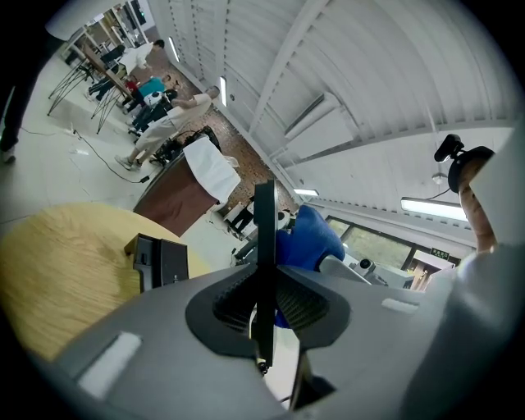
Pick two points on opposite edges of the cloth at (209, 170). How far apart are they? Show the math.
Actual span ≈ 23.1 cm
Edge pixels: (197, 181), (225, 158)
Apparent span = √((225 - 197)² + (181 - 158)²) = 36 px
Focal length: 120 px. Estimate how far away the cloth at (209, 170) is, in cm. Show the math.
Distance = focal length · actual span / apparent span = 120 · 23.1 / 36 = 77.0 cm
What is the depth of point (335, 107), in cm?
127.7
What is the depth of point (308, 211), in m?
0.151
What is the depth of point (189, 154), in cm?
66.7
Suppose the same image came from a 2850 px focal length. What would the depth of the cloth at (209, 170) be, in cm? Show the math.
Distance = focal length · actual span / apparent span = 2850 · 23.1 / 36 = 1828.8 cm
